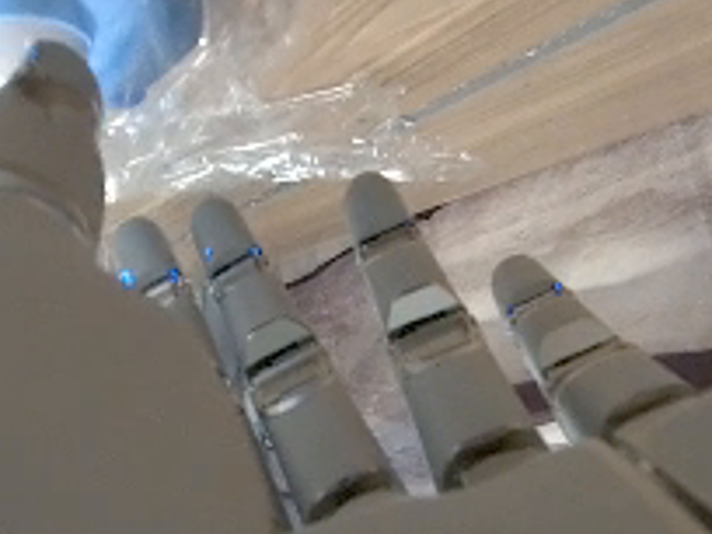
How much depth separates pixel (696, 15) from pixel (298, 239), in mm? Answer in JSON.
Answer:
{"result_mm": 423}
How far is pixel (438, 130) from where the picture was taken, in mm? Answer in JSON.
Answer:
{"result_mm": 450}
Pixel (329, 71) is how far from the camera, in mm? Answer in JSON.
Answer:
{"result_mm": 312}
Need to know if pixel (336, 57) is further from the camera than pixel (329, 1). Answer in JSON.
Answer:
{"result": true}
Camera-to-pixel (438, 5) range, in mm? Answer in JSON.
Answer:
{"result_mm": 277}
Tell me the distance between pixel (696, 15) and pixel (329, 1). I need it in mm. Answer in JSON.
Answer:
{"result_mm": 189}
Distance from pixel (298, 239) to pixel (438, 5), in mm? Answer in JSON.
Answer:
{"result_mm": 519}
